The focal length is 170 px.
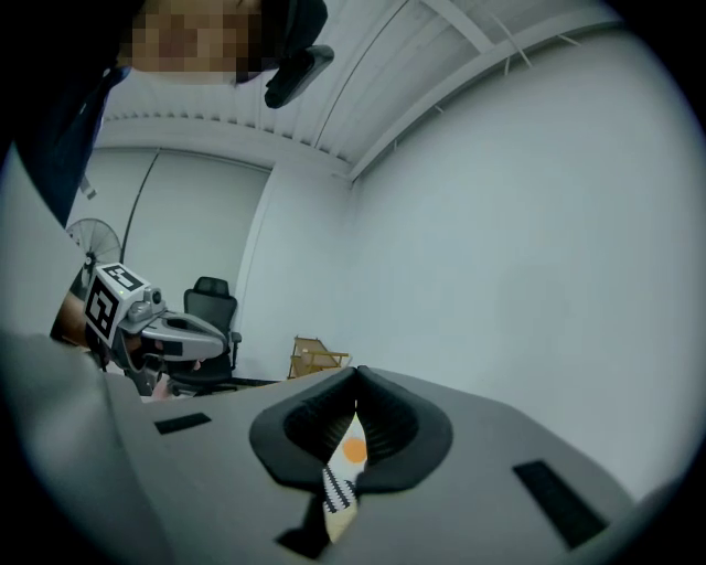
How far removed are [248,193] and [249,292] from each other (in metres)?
1.353

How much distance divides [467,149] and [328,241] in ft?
5.775

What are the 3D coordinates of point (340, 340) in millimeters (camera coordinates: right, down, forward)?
(-172, 608, 1707)

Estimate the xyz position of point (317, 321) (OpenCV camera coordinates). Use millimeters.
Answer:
(-491, 483, 2023)

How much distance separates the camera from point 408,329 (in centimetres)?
96.6

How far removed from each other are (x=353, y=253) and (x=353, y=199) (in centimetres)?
94.6

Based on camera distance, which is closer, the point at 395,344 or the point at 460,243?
the point at 460,243

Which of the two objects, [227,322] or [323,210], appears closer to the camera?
[227,322]

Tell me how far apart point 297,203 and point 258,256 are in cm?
84.5

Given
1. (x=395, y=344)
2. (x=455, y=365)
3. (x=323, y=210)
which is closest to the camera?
(x=455, y=365)

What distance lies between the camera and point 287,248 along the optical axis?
1.927 metres

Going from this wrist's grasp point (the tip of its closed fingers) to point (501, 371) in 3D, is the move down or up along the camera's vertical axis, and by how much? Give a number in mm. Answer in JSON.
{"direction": "down", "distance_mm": 285}

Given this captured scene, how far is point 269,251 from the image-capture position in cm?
184.7

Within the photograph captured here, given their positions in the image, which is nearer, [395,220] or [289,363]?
[395,220]

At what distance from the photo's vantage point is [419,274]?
0.998 m

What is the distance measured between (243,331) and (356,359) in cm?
135.8

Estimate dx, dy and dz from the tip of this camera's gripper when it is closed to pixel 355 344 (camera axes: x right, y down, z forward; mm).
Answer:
(-1, 496, 1324)

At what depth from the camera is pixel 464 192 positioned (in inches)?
31.13

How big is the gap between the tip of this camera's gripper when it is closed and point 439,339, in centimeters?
81.9

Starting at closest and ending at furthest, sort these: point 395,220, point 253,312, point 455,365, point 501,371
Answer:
point 501,371
point 455,365
point 395,220
point 253,312

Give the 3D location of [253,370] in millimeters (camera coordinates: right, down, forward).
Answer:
(-1254, 1060, 1707)

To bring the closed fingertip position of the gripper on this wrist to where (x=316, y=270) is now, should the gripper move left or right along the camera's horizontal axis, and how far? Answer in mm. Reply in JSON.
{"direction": "left", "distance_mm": 499}

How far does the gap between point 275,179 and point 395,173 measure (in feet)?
5.109

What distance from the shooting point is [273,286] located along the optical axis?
1842 mm

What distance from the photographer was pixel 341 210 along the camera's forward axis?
7.368 ft

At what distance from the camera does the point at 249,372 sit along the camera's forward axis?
1.686 meters

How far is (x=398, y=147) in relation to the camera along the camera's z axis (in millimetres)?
1572
